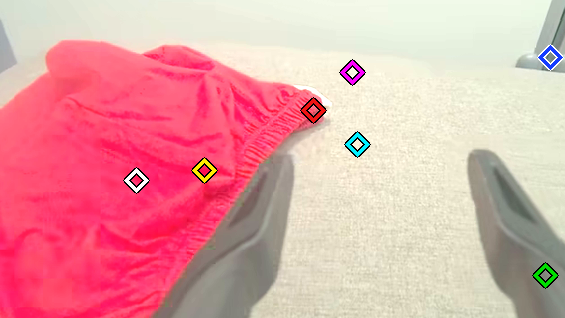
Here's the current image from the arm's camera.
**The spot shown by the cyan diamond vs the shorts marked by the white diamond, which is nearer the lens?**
shorts marked by the white diamond

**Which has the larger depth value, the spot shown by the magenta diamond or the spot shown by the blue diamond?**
spot shown by the blue diamond

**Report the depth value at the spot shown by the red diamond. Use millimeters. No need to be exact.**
301

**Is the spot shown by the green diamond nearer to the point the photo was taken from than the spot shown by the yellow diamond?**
yes

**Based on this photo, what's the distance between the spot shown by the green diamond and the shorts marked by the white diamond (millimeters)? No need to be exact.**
226

